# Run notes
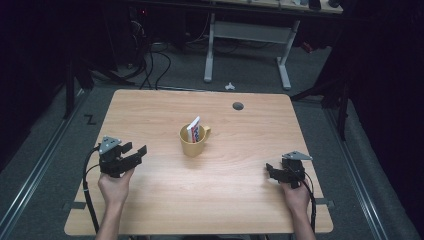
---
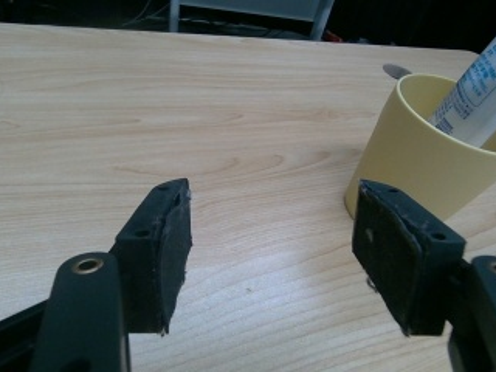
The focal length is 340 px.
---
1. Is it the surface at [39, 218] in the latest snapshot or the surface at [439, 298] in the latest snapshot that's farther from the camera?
surface at [39, 218] in the latest snapshot
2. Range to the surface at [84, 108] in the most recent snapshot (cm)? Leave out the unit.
29
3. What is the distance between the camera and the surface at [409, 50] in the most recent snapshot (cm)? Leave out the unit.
56
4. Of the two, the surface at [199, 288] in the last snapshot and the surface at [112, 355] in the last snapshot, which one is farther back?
surface at [199, 288] in the last snapshot
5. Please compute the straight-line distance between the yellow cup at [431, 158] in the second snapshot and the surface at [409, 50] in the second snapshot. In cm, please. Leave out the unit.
45
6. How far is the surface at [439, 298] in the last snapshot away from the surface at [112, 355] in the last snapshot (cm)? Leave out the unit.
7
